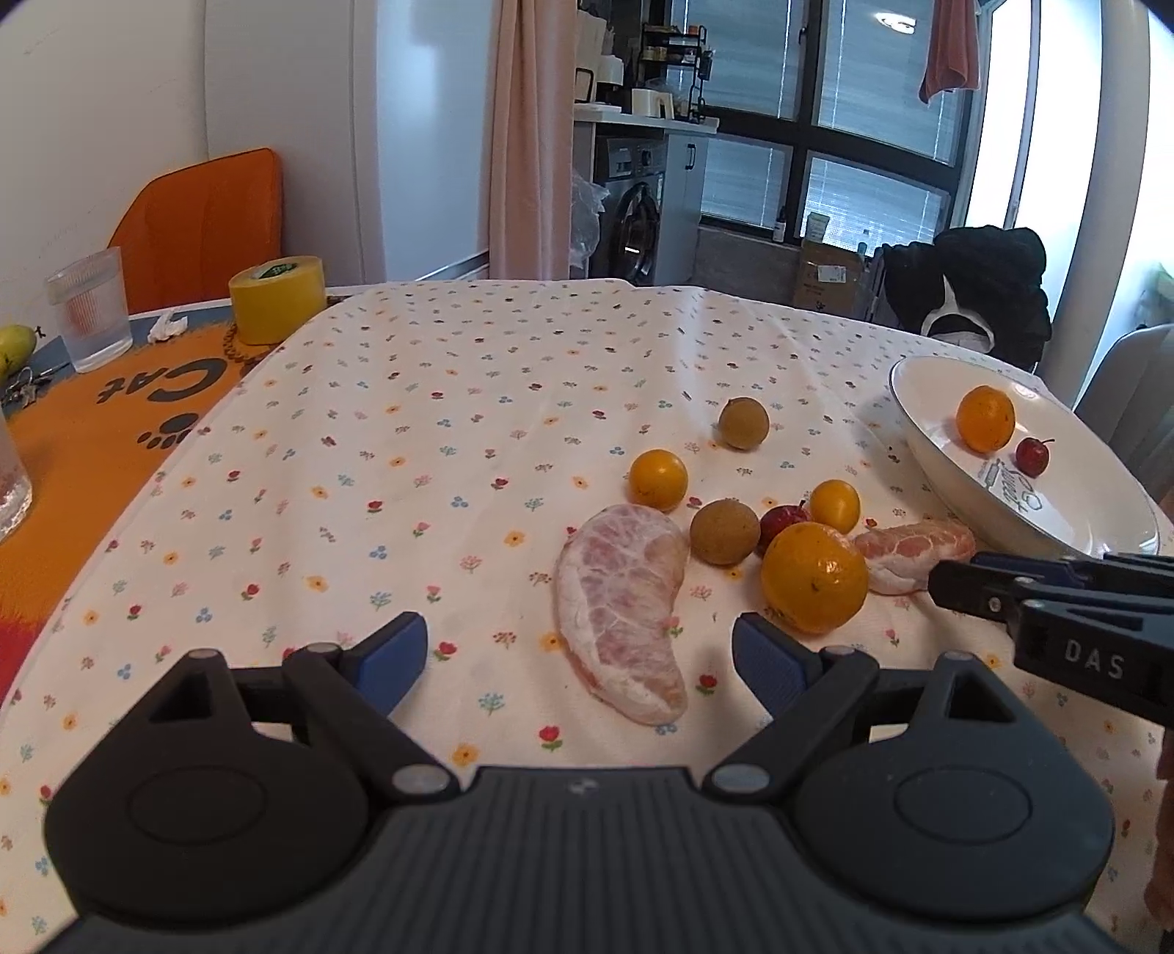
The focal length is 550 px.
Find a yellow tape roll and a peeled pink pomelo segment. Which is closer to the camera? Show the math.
Yellow tape roll: pixel (275, 296), depth ≈ 34.2 cm
Peeled pink pomelo segment: pixel (621, 571), depth ≈ 18.1 cm
Depths: 18.1 < 34.2
Answer: peeled pink pomelo segment
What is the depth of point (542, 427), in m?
0.272
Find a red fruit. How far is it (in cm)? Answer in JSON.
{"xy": [1033, 455], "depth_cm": 25.9}
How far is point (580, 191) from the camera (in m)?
1.271
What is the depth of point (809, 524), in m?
0.180
